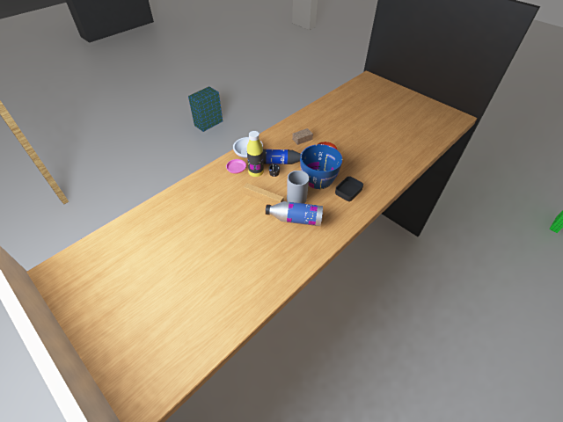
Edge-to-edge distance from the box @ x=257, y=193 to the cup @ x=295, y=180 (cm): 1.5 cm
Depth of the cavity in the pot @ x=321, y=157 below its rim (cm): 8.7 cm
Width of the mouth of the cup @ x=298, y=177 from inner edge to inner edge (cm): 5.7 cm
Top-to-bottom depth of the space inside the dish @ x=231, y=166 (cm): 0.9 cm
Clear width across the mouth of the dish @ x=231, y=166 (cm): 6.2 cm
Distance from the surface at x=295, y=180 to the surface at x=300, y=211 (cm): 12.6 cm
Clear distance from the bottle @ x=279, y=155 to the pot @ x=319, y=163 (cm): 2.1 cm
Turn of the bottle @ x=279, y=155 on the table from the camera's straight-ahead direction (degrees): 89°
